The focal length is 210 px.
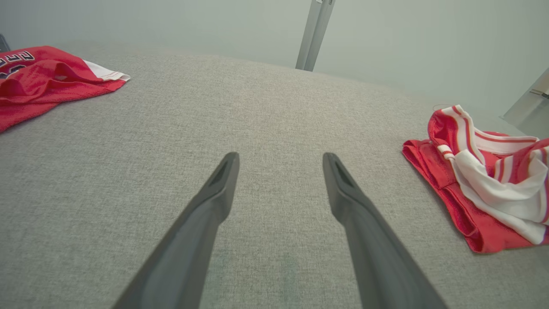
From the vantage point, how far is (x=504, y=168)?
0.194 m

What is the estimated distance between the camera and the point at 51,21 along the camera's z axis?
20.78 inches

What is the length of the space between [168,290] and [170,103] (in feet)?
0.714

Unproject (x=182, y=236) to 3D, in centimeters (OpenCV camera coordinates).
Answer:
(-2.9, 2.8, 6.5)

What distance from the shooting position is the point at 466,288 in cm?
15.4

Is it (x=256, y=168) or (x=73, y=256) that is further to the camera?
(x=256, y=168)

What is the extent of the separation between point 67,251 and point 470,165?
0.326 meters

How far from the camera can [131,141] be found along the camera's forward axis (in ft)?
0.603

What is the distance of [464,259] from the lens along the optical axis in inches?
6.69

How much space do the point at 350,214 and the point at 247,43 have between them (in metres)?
0.671

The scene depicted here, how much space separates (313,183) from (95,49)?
36.9cm

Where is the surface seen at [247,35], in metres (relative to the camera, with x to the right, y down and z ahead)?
(-0.080, -0.339, 0.625)

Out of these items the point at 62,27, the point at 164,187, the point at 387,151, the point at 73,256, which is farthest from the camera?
the point at 62,27

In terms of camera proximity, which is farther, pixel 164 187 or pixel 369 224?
pixel 164 187

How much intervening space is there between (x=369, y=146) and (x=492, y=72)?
0.896 m

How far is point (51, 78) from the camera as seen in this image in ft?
0.656

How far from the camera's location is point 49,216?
0.130m

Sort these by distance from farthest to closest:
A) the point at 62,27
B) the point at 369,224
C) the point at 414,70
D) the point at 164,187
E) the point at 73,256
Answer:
the point at 414,70
the point at 62,27
the point at 164,187
the point at 73,256
the point at 369,224

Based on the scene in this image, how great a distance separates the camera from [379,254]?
0.062 metres

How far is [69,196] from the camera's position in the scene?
0.141 meters

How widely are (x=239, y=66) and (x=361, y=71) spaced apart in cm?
55.0

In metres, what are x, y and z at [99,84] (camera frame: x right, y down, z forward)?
(-0.197, -0.071, 0.227)

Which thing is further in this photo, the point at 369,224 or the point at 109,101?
the point at 109,101
